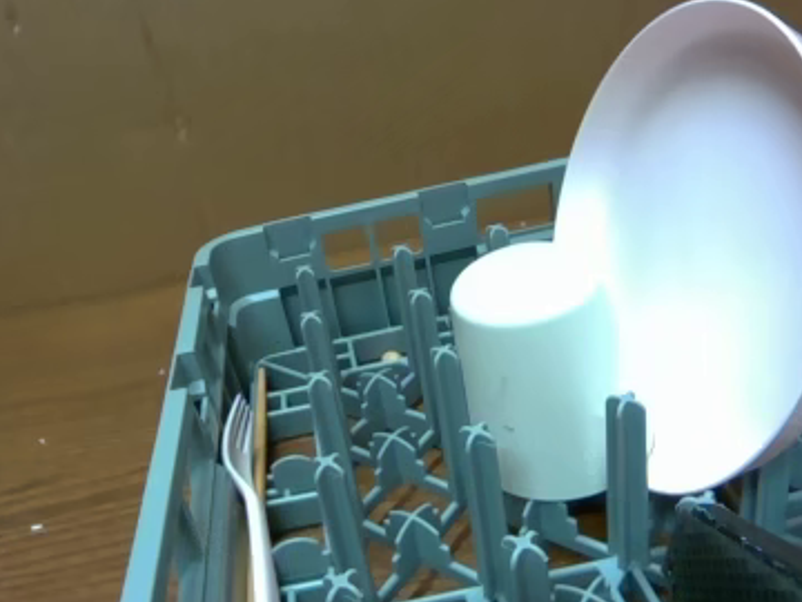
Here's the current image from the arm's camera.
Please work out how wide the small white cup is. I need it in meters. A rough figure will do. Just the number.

0.06

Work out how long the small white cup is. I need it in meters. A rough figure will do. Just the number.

0.10

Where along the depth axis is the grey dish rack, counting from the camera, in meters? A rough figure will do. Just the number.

0.46

